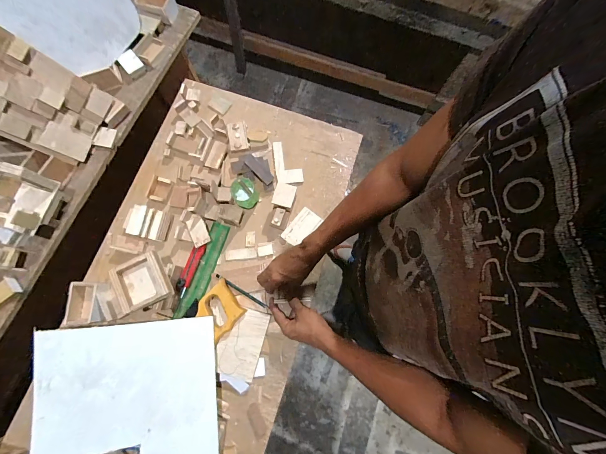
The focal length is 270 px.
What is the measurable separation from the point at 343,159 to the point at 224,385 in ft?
2.018

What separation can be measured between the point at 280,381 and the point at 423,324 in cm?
40.2

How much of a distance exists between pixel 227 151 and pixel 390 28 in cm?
104.4

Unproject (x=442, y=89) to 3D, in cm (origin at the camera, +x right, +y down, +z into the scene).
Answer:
(72.8, -71.6, 140.4)

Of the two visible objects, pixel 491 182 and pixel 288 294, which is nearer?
pixel 491 182

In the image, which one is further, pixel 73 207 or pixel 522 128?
pixel 73 207

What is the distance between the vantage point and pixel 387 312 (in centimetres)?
39.7

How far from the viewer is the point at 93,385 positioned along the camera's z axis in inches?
20.65

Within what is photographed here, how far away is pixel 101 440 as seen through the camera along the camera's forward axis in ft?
1.666

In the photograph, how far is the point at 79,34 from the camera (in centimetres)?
66.1

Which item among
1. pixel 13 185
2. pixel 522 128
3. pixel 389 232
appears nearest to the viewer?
pixel 522 128

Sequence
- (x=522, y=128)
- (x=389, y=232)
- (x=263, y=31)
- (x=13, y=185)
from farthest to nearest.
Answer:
1. (x=263, y=31)
2. (x=13, y=185)
3. (x=389, y=232)
4. (x=522, y=128)

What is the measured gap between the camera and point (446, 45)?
3.842 feet

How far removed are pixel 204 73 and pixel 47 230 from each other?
4.580 ft

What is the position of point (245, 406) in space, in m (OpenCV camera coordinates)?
(-0.124, 0.388, 0.583)

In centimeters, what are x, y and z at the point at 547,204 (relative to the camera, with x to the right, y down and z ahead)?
(17.2, -1.6, 19.0)

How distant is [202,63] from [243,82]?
0.973ft

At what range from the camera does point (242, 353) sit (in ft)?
1.881

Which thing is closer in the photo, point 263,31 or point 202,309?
point 202,309

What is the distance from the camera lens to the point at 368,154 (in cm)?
163.9

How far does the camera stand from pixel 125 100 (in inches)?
29.06

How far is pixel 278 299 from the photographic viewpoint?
0.601m

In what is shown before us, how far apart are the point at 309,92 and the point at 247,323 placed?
156.7 cm
